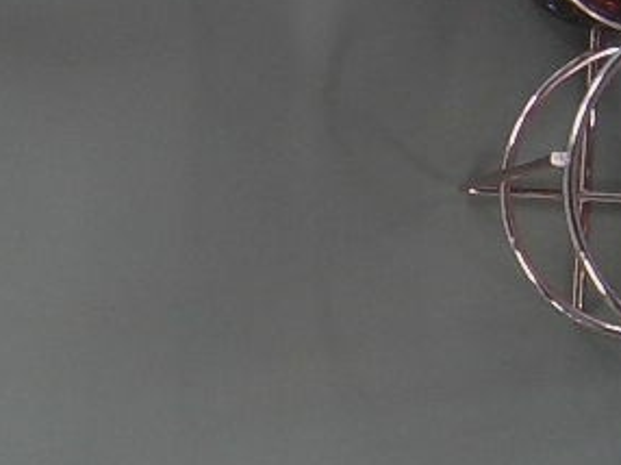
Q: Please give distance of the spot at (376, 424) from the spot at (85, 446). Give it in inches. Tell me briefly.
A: Best guess: 4.1 inches.
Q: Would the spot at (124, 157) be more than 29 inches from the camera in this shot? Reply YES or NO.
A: NO
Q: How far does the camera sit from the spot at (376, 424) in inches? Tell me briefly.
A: 14.1 inches or so.
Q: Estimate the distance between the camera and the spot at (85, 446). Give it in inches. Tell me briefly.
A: Estimated at 13.9 inches.
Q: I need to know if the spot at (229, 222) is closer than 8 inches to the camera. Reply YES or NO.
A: NO
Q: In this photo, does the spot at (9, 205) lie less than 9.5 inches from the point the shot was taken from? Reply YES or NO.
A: NO
